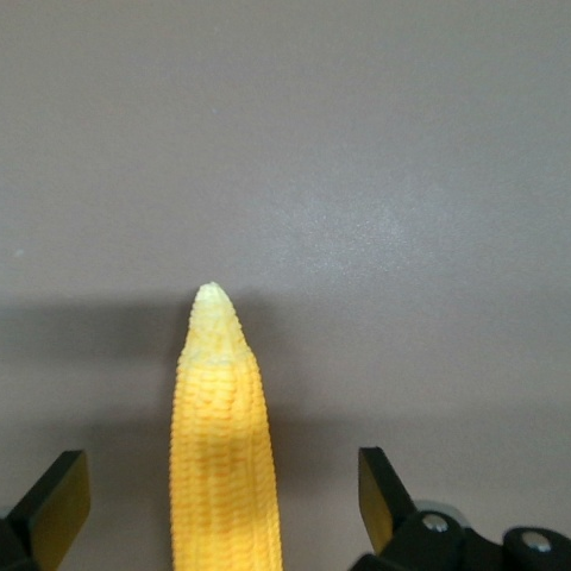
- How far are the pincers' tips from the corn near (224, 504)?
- roughly 1.3 inches
